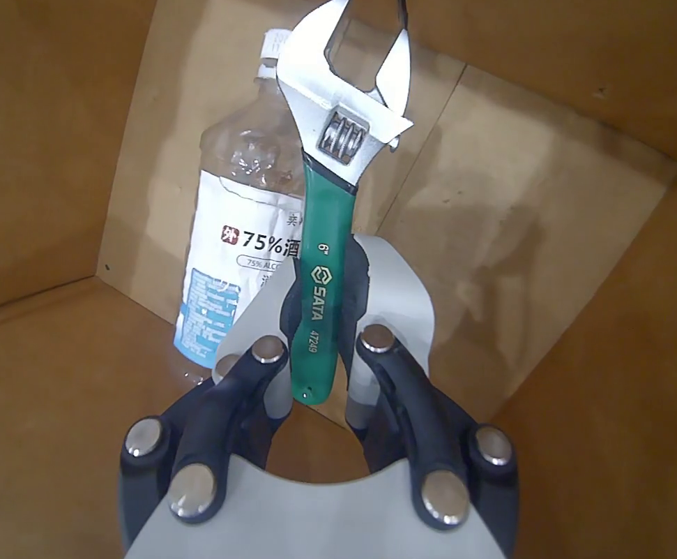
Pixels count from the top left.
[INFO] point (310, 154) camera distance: 0.10 m
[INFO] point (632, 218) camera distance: 0.15 m
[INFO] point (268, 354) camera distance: 0.08 m
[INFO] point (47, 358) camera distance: 0.17 m
